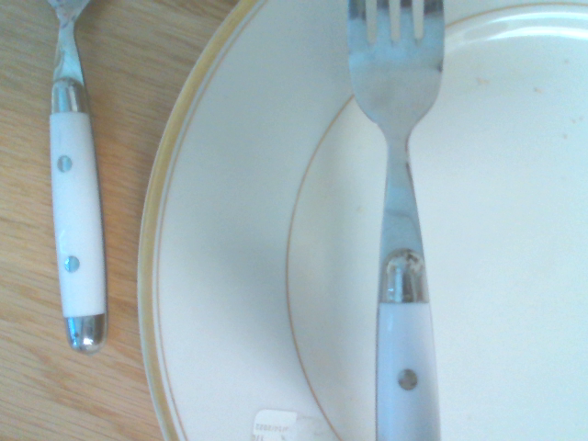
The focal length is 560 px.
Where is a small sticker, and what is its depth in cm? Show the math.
Location: (276, 425)
Endpoints: (254, 425), (294, 425)
Span in the image = 294 − 254 = 40 px
Real span ≈ 1.4 cm
Depth = focal length × real span ÷ span in the image = 560 × 1.4 ÷ 40 = 19.6 cm
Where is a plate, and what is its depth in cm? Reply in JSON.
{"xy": [220, 230], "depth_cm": 17.8}
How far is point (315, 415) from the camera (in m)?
0.188
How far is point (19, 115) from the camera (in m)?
0.199
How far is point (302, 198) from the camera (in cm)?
18.4
